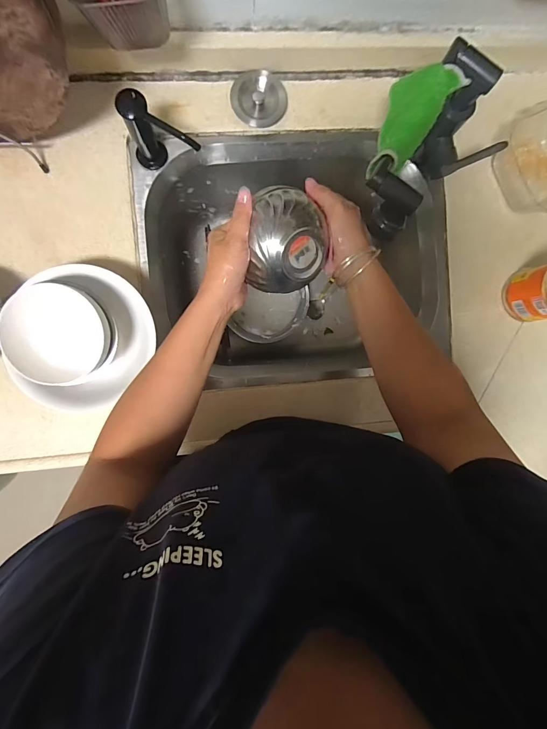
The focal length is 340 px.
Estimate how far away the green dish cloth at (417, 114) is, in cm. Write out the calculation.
Edge pixels: (451, 64), (366, 179)
True span ≈ 17.6 cm
Span in pixels = sqrt((451 - 366)^2 + (179 - 64)^2) = 143 px
Depth = focal length * true span / span in pixels = 340 * 17.6 / 143 = 41.8 cm
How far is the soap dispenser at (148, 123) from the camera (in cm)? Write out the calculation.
Edge pixels: (124, 88), (198, 152)
True span ≈ 13.6 cm
Span in pixels = sqrt((198 - 124)^2 + (152 - 88)^2) = 98 px
Depth = focal length * true span / span in pixels = 340 * 13.6 / 98 = 47.2 cm
